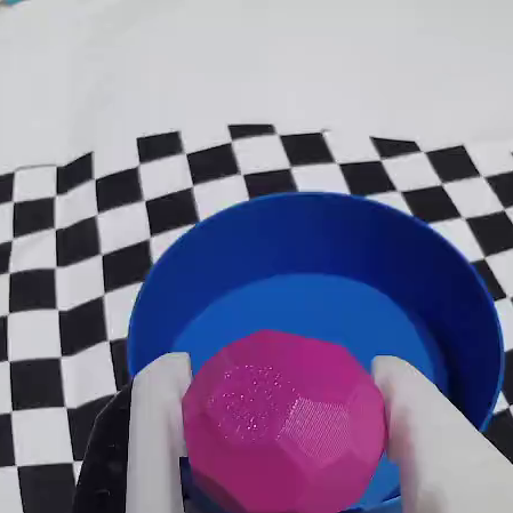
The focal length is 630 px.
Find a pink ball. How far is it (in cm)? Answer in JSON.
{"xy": [285, 411], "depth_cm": 9.9}
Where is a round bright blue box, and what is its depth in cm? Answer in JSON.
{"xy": [341, 269], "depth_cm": 21.9}
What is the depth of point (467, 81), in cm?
30.0
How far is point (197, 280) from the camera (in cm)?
19.8
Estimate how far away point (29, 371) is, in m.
0.194
